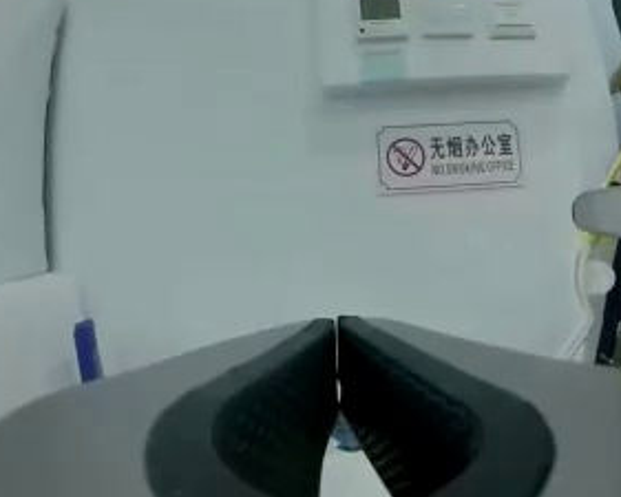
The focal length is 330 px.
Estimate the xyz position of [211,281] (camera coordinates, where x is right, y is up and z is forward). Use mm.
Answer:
(-176, -63, 602)

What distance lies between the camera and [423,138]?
51.4cm

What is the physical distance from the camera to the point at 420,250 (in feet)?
1.775

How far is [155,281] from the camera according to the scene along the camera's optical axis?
0.619 metres

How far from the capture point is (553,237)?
500 mm

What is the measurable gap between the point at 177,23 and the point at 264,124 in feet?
0.965

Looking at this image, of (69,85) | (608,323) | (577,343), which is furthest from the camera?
(69,85)

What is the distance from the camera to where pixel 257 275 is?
0.588 m

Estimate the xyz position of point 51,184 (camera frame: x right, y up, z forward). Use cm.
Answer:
(-56.5, 10.6, 62.7)

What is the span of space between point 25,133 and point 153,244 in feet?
1.155

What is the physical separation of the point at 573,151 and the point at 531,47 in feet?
0.651

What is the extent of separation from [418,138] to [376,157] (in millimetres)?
79

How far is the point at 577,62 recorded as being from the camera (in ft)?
1.388

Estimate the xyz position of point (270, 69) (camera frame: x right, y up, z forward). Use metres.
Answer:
(-0.075, 0.314, 0.532)

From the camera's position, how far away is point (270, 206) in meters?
0.568

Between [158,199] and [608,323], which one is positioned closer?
[608,323]

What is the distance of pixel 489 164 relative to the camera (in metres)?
0.502

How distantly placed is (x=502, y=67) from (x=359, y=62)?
238 mm

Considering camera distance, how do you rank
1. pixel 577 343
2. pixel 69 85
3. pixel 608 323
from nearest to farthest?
pixel 608 323, pixel 577 343, pixel 69 85

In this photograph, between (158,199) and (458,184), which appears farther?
(158,199)

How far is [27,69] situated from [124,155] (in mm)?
290

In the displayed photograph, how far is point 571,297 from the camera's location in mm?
508
